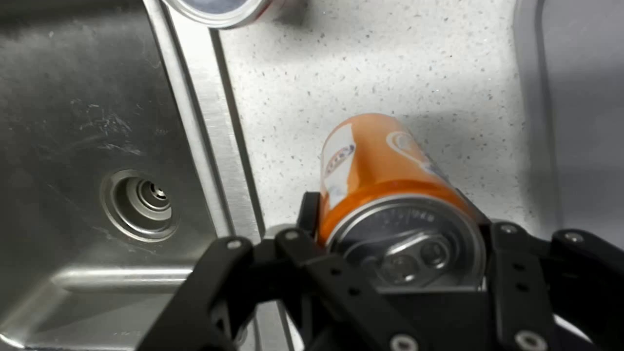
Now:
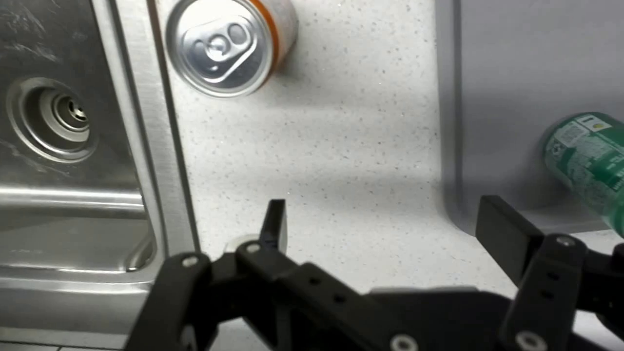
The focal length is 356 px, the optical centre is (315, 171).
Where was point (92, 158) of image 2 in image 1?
[175, 235]
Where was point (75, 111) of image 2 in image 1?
[156, 191]
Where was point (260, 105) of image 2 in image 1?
hidden
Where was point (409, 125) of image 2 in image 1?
[503, 204]
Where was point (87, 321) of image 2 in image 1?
out of view
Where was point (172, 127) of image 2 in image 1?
[259, 224]
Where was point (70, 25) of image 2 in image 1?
[152, 123]
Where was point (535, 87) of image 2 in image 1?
out of view
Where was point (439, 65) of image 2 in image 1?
[534, 146]
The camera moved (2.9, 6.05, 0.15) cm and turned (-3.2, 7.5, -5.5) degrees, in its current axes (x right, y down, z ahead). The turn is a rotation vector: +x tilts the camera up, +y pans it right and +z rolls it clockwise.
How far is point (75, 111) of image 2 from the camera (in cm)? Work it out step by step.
Match in image 1: (156, 191)
Lens distortion: small
Without the rotation = (156, 191) rotated by (3.2, -7.5, 5.5) degrees = (96, 153)
Parallax in y = 153 − 111 = 42 px
Pixels from centre = 153 − 171 = -18 px
Depth = (focal length × move down − pixels from centre × move ahead) ÷ parallax = (356 × 6.05 − (-18) × 0.15) ÷ 42 = (2153.8 − (-2.7)) ÷ 42 = 2156.5 ÷ 42 = 51.3 cm
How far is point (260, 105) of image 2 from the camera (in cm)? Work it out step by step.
Match in image 1: hidden, so can't triangulate
Estimated depth ≈ 29.7 cm
